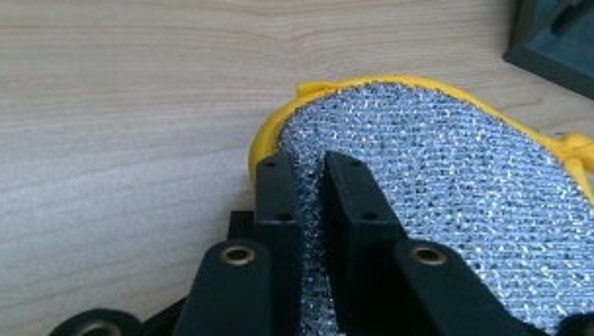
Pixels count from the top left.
- How far does point [176, 172] lie from the point of view of this shot?
- Its depth is about 15 centimeters.
- How far away from the viewer does point [153, 192] sit?
- Roughly 14 centimeters.
- Range to point [47, 301]?
- Around 12 centimeters.
